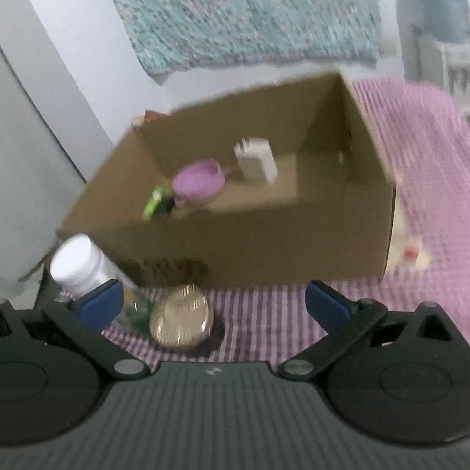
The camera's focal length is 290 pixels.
Input: In the image, does the pink bowl at [197, 180] appear up or down from the white-lidded bottle?
Output: Up.
Input: Is the white charger plug less wide than 8 centimetres?
Output: Yep.
Input: From the camera's view, to reach the white-lidded bottle, which way must the pink bowl at [197, 180] travel horizontally?
Output: Left.
Input: Hey, the place where the white-lidded bottle at [77, 265] is: how would the white charger plug at [256, 161] have to move to get there, in the camera's left/right, up/down and forward/back?
Output: 15.3 centimetres to the left / 10.7 centimetres down / 13.6 centimetres back.
Input: Along the camera's depth axis, is the white-lidded bottle farther or closer than the pink bowl at [197, 180]?
Output: Closer.
